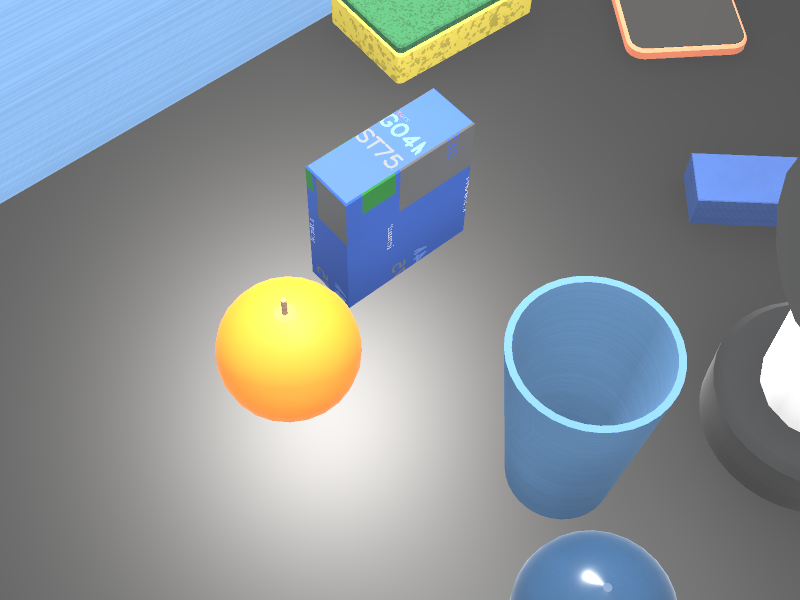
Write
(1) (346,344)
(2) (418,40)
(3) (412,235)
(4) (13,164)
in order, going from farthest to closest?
(4) (13,164) > (2) (418,40) > (3) (412,235) > (1) (346,344)

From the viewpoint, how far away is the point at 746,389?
516mm

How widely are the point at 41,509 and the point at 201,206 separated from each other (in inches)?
7.06

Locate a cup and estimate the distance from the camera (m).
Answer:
(584,378), 0.509 m

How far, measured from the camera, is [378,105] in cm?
65.2

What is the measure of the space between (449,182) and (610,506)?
0.554ft

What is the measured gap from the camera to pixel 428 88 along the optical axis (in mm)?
660

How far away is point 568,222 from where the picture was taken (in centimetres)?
60.9

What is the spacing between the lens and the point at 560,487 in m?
0.481

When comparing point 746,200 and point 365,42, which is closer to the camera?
point 746,200

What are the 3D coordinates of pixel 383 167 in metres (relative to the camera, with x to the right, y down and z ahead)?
(-0.007, -0.059, 0.519)

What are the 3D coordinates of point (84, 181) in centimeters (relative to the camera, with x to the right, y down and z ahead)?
(-16.8, -6.3, 61.7)

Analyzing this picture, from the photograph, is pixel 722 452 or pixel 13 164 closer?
pixel 722 452

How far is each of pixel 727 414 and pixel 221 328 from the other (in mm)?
227

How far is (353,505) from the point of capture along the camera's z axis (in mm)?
519

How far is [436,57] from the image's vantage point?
66.3 centimetres

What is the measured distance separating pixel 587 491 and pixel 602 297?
3.26 inches

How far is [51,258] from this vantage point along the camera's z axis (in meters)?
0.589
